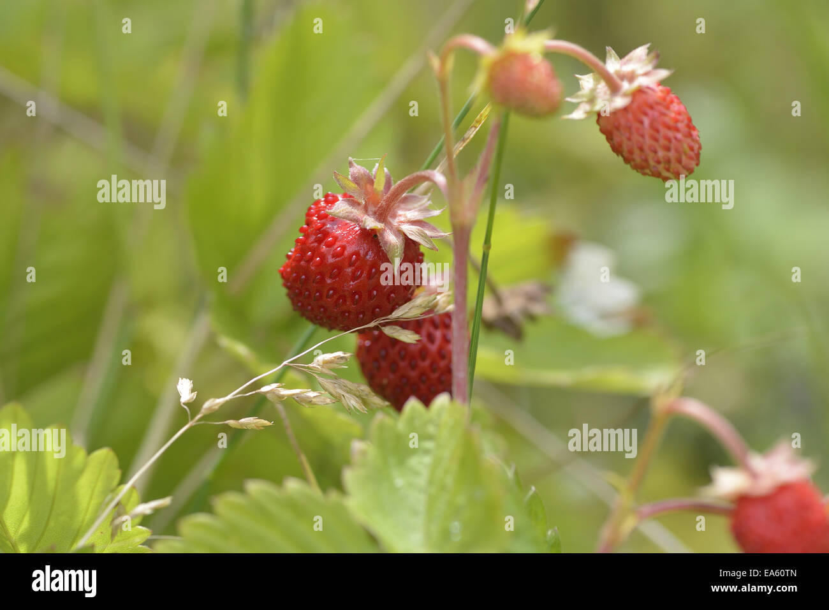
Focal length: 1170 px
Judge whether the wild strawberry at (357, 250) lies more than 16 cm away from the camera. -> No
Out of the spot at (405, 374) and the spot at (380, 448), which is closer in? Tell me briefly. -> Going with the spot at (380, 448).
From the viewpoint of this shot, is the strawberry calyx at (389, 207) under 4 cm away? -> No
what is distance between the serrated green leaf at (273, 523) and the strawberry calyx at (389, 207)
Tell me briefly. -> About 3.0 cm, straight-line.
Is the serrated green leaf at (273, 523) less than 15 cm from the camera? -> Yes
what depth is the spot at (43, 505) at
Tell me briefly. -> Maybe 10.0 cm.
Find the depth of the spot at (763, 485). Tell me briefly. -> That's 9.0 cm.
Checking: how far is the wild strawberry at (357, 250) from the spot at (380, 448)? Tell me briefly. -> ~2.2 cm
